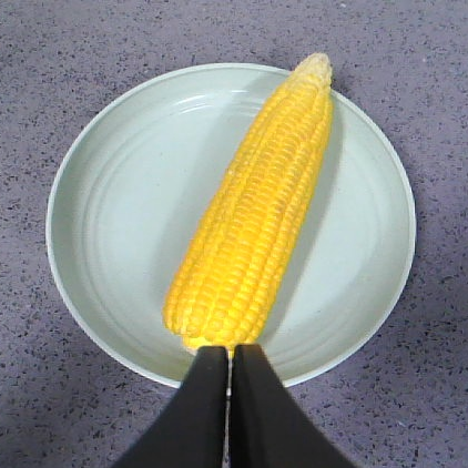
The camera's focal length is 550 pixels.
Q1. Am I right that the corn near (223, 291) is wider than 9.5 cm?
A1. No

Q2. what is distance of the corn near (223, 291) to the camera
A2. The range from the camera to the corn near (223, 291) is 25.4 cm.

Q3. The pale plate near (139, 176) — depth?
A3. The distance between the lens and the pale plate near (139, 176) is 32.4 cm.

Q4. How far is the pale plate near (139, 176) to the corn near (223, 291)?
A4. The distance of the pale plate near (139, 176) from the corn near (223, 291) is about 10.6 cm.

